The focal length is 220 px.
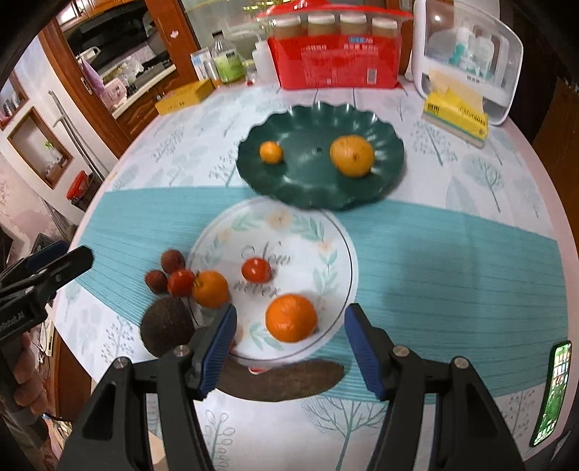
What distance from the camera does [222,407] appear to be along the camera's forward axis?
6.92 inches

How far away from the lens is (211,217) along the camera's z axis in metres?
0.283

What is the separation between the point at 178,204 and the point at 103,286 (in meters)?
0.199

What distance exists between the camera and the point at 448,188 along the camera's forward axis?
0.241 metres

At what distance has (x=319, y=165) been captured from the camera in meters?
0.283

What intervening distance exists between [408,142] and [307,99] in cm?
23.7

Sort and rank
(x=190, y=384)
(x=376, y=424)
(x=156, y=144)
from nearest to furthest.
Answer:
(x=190, y=384), (x=376, y=424), (x=156, y=144)

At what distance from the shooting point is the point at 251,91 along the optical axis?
1.515ft

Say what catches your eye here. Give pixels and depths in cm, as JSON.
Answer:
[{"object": "brown round coconut-like fruit", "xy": [167, 331], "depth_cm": 17.1}, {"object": "smaller orange", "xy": [210, 288], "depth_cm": 20.4}, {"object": "long brown pod-like fruit", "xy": [285, 379], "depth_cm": 15.9}, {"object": "small red tomato", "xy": [256, 269], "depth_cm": 21.5}, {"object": "big round orange", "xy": [291, 318], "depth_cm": 17.5}, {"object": "white floral plate", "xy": [336, 232], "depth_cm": 24.1}]

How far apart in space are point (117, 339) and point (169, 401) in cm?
29.0

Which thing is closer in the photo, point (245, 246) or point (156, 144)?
point (245, 246)

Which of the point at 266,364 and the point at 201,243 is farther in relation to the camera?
the point at 201,243

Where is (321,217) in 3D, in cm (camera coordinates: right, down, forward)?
(3.6, -3.7, 25.3)

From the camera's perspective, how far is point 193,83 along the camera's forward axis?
0.510 m

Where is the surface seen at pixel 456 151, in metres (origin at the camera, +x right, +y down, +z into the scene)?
(0.281, -0.164, 0.268)

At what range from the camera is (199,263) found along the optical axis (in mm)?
254

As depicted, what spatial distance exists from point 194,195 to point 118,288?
7.54 inches

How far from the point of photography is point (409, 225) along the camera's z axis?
0.229 m
